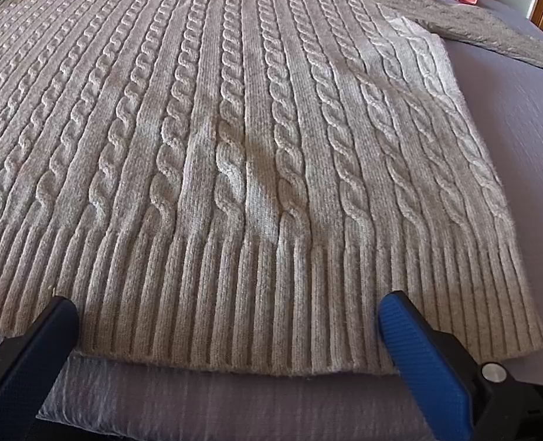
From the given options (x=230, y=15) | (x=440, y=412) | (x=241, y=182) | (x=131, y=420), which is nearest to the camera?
(x=440, y=412)

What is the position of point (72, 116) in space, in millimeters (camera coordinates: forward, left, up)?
(164, 104, 54)

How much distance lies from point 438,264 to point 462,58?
0.753 ft

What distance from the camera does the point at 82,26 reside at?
23.6 centimetres

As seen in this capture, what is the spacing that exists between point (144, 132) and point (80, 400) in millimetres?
120

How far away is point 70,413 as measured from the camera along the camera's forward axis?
91mm

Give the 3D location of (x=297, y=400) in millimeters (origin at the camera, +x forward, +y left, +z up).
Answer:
(103, -9, -56)

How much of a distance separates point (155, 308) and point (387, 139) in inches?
5.23

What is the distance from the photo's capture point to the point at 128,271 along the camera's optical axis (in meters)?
0.12

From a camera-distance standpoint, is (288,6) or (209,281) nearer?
(209,281)

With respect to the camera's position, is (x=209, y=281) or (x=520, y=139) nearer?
(x=209, y=281)

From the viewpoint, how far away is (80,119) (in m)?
0.16

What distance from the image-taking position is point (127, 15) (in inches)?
9.82

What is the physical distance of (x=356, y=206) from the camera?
143mm

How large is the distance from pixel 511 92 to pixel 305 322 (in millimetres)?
264

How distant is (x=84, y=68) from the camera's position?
194 mm

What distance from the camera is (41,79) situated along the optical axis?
0.609 ft

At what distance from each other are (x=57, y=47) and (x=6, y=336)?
217mm

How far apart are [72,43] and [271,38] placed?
0.490 ft

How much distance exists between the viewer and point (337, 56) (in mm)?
218

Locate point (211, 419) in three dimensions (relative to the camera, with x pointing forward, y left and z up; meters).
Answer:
(0.097, 0.016, -0.061)

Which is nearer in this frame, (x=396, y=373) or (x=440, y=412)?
(x=440, y=412)

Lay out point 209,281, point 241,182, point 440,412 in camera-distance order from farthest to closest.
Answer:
point 241,182
point 209,281
point 440,412
